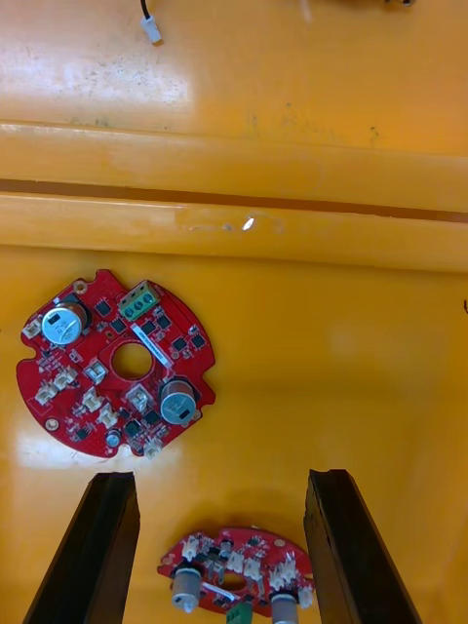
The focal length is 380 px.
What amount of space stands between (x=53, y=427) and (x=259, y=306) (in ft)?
0.386

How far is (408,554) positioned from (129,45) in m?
0.320

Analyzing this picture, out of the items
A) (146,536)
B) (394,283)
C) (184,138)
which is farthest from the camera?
(146,536)

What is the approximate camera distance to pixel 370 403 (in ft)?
0.677

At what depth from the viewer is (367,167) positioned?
0.353 ft

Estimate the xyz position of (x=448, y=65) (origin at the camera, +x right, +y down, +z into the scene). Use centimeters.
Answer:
(9.3, -9.8, 15.7)

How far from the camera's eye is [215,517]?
0.746ft

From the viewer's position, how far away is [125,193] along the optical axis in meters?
0.109

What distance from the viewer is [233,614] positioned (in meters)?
0.245

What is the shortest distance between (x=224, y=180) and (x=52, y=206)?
5.0 centimetres

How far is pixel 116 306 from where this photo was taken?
18.0 cm

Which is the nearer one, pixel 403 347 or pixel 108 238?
pixel 108 238

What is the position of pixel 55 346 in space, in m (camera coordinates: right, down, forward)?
(-0.079, 0.021, 0.178)

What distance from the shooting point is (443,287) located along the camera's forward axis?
0.187m

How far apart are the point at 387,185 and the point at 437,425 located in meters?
0.162

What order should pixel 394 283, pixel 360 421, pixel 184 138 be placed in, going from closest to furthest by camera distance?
1. pixel 184 138
2. pixel 394 283
3. pixel 360 421

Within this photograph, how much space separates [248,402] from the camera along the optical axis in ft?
0.667

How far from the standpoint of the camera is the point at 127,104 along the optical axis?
0.522 feet

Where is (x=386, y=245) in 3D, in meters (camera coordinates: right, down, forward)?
(0.048, -0.017, 0.114)

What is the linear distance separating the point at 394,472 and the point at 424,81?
202mm

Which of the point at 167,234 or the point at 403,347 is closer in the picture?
the point at 167,234

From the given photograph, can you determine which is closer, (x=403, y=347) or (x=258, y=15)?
(x=258, y=15)

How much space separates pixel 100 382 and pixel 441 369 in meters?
0.175
